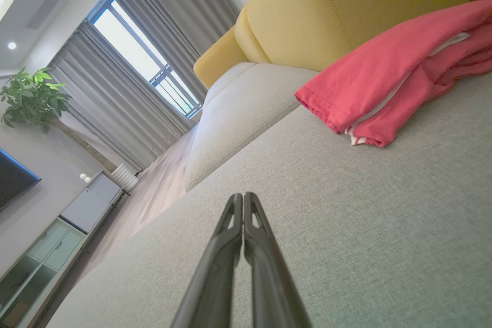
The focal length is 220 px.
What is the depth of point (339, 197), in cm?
20.7
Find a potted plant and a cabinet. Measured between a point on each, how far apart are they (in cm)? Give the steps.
Potted plant: at (33, 96), depth ≈ 255.7 cm
Cabinet: at (86, 205), depth ≈ 240.5 cm
Gap in the image plane ≈ 149.2 cm
Depth gap = 255.7 - 240.5 = 15.2 cm
Total distance = √(gap in the image plane² + depth gap²) = √(149.2² + 15.2²) = 150.0 cm
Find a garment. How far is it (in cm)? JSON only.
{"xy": [404, 77], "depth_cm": 21.0}
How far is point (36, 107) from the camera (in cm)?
263.4
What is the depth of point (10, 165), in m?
2.237
